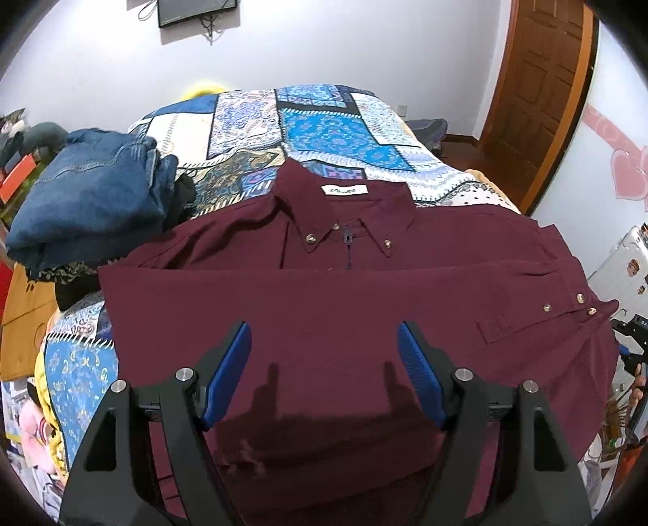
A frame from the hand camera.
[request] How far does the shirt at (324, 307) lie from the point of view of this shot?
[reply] 20.5cm, roughly.
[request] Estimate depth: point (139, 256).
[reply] Roughly 21.4cm.
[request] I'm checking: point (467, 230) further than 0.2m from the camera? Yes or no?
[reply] Yes
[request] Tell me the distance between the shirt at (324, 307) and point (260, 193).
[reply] I get 18.8cm.
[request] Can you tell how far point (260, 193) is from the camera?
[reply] Around 31.3cm.
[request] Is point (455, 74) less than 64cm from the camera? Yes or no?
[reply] No
